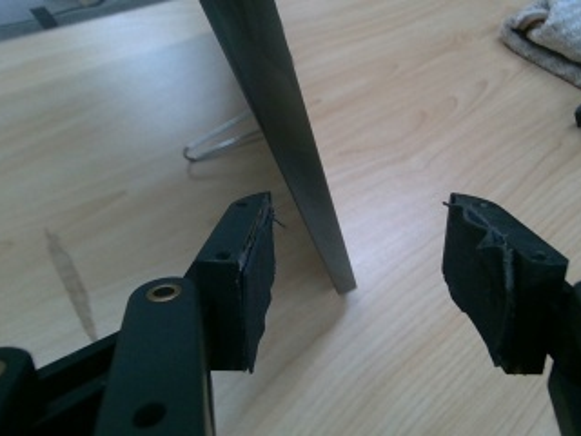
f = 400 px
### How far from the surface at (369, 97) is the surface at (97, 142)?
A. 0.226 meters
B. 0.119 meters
A

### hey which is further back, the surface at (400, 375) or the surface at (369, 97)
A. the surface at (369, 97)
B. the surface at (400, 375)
A

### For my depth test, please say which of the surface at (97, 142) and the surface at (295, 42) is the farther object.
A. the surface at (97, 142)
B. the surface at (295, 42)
B

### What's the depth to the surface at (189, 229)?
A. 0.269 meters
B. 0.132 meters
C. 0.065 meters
A

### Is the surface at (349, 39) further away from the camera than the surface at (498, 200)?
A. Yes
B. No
A

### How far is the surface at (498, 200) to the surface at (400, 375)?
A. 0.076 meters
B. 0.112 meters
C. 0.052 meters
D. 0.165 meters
D

